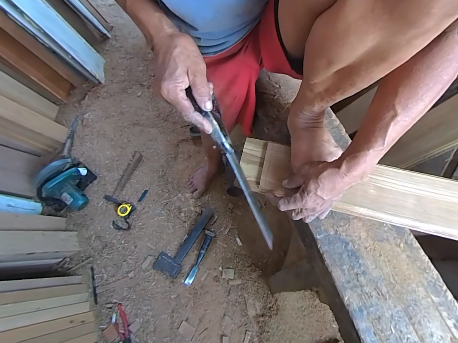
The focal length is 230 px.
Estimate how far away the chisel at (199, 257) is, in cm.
101.9
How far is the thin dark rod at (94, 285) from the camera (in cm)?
96.9
